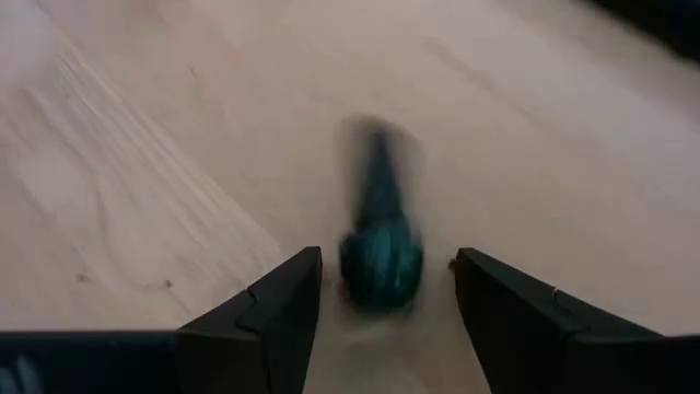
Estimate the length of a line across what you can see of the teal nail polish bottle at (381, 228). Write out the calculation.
True size ≈ 6.4 cm
Edges: (381, 128), (381, 312)
Size in the image = 312 − 128 = 184 px
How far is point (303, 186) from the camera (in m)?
0.122
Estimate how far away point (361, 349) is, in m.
0.103
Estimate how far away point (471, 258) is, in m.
0.093
